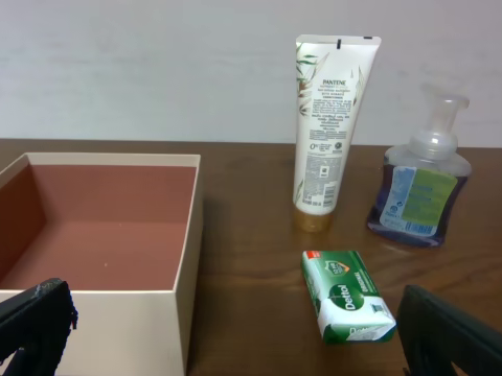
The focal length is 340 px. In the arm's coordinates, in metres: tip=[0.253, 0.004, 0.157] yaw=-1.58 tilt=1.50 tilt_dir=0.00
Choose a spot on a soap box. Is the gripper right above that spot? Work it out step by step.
Soap box: pixel (355, 319)
Spot straight below the gripper: below the image
Gap right in the image ≈ 0.092 m
Gap up in the image ≈ 0.115 m
Image right, in the arm's axes = (cos(yaw), sin(yaw)) = (cos(-1.58), sin(-1.58)) = (-0.009, -1.000)
Image up, in the arm's axes = (-sin(yaw), cos(yaw)) = (1.000, -0.009)
Move = gap right × image right + gap up × image up = 0.092 × (-0.009, -1.000) + 0.115 × (1.000, -0.009) = (0.114, -0.093) m
Target = tip + move = (0.253, 0.004) + (0.114, -0.093) = (0.367, -0.089) m
Distance to move = √(0.114² + (-0.093)²) = 0.147 m
Lined up (within 0.02 m)? 0.147 ≥ 0.02, so no
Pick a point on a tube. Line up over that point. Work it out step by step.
Tube: pixel (334, 57)
Spot straight below the gripper: below the image
Gap right in the image ≈ 0.096 m
Gap up in the image ≈ 0.269 m
Image right, in the arm's axes = (cos(yaw), sin(yaw)) = (cos(-1.58), sin(-1.58)) = (-0.009, -1.000)
Image up, in the arm's axes = (-sin(yaw), cos(yaw)) = (1.000, -0.009)
Move = gap right × image right + gap up × image up = 0.096 × (-0.009, -1.000) + 0.269 × (1.000, -0.009) = (0.268, -0.098) m
Target = tip + move = (0.253, 0.004) + (0.268, -0.098) = (0.521, -0.094) m
Distance to move = √(0.268² + (-0.098)²) = 0.285 m
Lined up already (within 0.02 m)? 0.285 ≥ 0.02, so no
